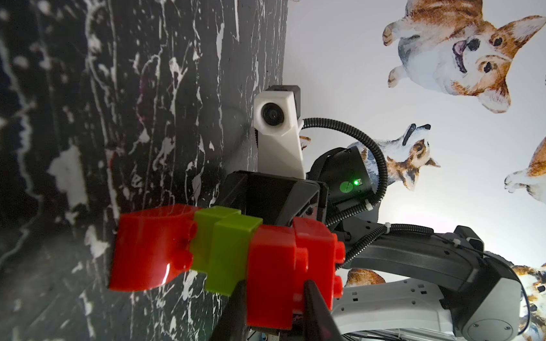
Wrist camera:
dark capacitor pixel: dark capacitor not visible
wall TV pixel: no wall TV in this image
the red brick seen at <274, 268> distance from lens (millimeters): 89
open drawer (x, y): no open drawer visible
